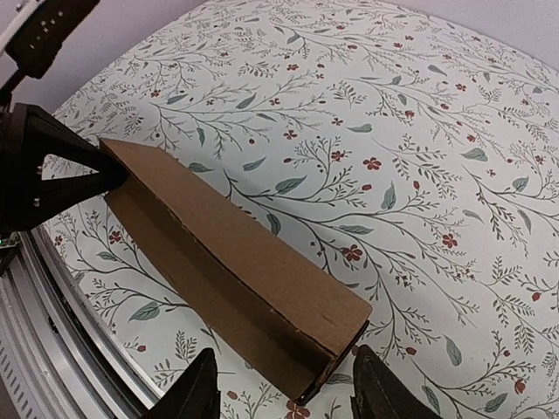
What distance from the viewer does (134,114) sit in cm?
38.1

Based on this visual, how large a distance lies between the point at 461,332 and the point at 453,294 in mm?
32

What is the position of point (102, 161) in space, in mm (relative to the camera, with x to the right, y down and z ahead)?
(-112, -29, 163)

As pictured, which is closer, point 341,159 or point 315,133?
point 341,159

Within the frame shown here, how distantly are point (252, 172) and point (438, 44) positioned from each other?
37.9 centimetres

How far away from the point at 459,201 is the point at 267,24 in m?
0.445

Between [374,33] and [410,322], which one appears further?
[374,33]

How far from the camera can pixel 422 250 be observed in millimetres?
229

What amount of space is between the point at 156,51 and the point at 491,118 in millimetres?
570

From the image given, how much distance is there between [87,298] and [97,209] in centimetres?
10.6

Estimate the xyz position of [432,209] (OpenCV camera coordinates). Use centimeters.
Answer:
(13.8, 0.1, 24.7)

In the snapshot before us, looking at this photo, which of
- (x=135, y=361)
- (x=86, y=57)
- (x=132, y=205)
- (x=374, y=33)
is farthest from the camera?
(x=86, y=57)

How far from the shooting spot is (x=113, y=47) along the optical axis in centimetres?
52.7

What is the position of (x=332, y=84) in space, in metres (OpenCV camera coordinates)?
(0.065, -0.157, 0.353)

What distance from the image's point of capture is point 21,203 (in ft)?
0.397

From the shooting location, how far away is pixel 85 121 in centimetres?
40.2

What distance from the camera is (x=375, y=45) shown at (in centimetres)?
39.6

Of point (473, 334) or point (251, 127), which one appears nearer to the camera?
point (473, 334)

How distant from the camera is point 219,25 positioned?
19.76 inches

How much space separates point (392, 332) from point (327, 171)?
157 mm

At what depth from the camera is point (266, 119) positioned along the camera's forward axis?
13.06 inches

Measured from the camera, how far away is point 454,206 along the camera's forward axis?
245 mm

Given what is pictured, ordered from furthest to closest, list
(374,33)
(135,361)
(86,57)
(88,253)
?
1. (86,57)
2. (374,33)
3. (88,253)
4. (135,361)
